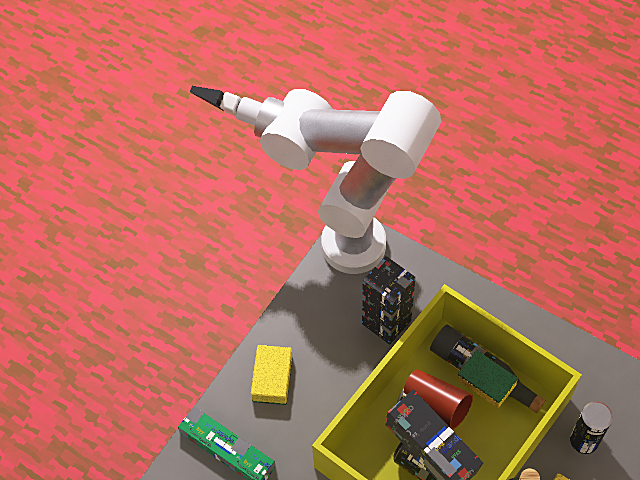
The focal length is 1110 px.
**Question:** what's the real distance the sponge located at (487, 379) to the box located at (387, 299)
(in meters)
**Answer:** 0.23

**Question:** How far is the sponge located at (487, 379) from where the picture was taken (meters)?
**Answer:** 2.02

**Question:** What's the distance to the box located at (387, 299) from the camera position (meters)?
**Answer:** 2.01

**Question:** Would you say the can located at (591, 427) lies more than 1 m from where the camera is? (Y/N)
**Answer:** Y

